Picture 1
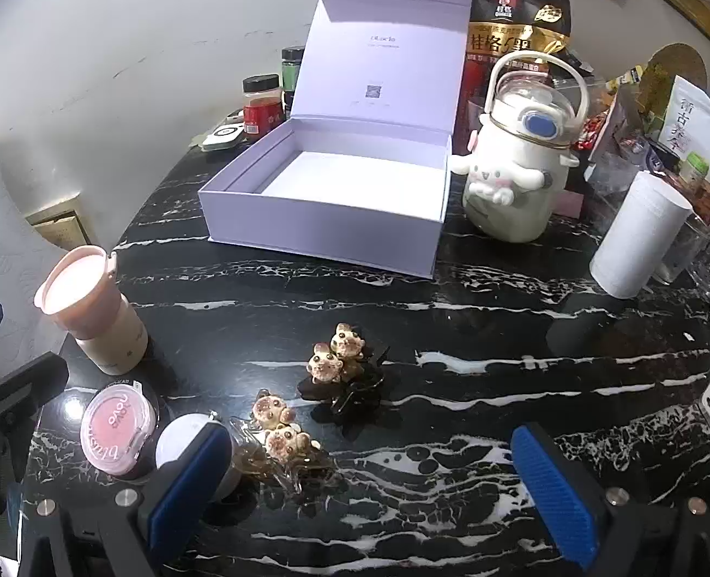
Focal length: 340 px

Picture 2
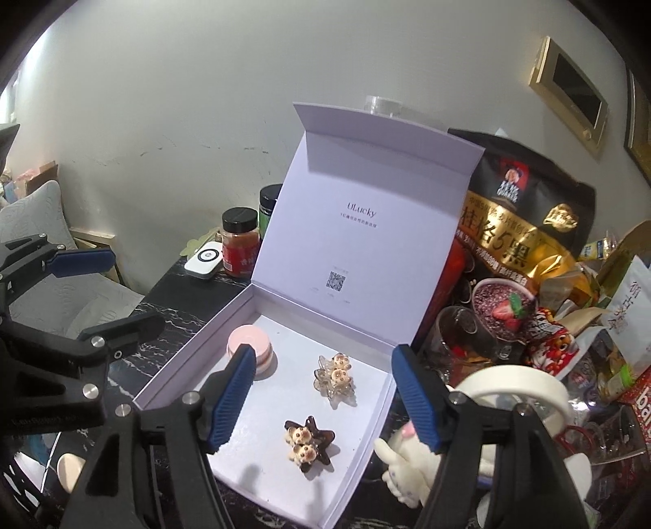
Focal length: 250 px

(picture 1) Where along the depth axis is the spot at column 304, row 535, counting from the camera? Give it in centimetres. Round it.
15
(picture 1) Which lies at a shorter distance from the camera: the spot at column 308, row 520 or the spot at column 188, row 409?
spot at column 308, row 520
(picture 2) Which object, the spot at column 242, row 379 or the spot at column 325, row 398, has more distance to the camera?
spot at column 325, row 398
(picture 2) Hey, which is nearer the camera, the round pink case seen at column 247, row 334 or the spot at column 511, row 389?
spot at column 511, row 389
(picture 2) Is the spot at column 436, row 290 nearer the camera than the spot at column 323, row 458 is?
no
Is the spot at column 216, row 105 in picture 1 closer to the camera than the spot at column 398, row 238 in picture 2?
no
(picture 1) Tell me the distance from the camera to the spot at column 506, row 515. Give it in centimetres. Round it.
15
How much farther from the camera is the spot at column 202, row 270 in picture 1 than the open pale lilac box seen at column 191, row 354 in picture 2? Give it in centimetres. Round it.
4
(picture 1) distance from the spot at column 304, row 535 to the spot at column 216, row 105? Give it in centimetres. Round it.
72
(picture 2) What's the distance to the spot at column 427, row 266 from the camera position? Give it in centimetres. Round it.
26
